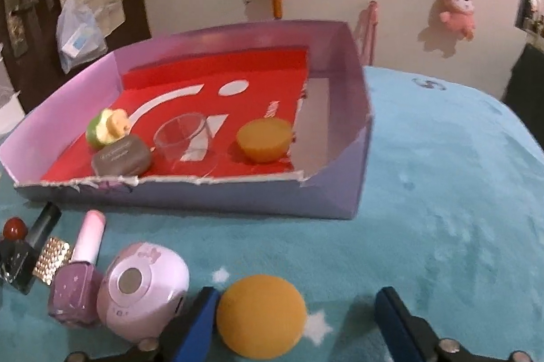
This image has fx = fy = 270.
Which direction, right or left, would a camera pan that heads toward the pink camera-like case at (141,297)? Left
Of two statements, 'the pink camera-like case at (141,297) is left of the centre' and 'the pink camera-like case at (141,297) is right of the centre', which is true, the second or the first? The first
Suppose you list the objects from nearest to farthest relative to the camera. Is the orange puck listed earlier than the orange disc? No
If this were one lens of a stereo pair, which would show the smaller disparity between left and right images: the orange disc or the orange puck? The orange puck
